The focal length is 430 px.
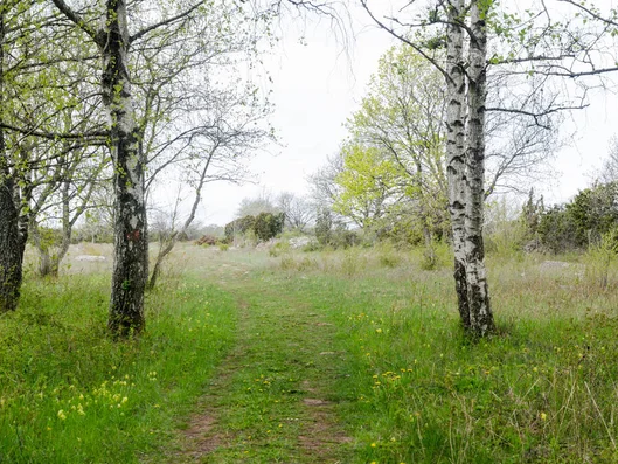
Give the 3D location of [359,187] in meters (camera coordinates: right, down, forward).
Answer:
(2.57, -2.28, 22.24)

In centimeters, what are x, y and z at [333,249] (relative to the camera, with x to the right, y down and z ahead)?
(180, 130, 3198)

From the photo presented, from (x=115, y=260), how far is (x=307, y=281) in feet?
36.0

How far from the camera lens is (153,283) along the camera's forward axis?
13.4m

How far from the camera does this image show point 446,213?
1782 centimetres

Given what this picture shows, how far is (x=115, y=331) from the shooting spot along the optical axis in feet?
22.5

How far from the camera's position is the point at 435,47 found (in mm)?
6475

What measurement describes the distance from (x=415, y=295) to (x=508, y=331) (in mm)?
4881

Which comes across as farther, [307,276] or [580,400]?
[307,276]

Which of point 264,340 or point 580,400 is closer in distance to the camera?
point 580,400

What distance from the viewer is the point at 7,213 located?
8.70 metres

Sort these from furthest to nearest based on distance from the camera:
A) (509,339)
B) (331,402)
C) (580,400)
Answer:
(509,339)
(331,402)
(580,400)

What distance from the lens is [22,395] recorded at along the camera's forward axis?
14.0 feet

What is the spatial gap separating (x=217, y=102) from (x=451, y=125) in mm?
7621

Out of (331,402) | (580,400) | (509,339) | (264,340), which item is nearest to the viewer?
(580,400)

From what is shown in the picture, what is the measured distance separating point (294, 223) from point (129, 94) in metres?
64.8

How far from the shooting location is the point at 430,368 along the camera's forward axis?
546 centimetres

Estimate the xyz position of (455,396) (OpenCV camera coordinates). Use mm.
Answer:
(1457, 1645, 4343)

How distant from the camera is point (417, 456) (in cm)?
359

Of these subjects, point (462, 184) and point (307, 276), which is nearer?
point (462, 184)

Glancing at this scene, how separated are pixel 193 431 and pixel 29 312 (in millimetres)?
4837

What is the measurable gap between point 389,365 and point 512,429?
2381 millimetres

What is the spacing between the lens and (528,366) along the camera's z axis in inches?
204
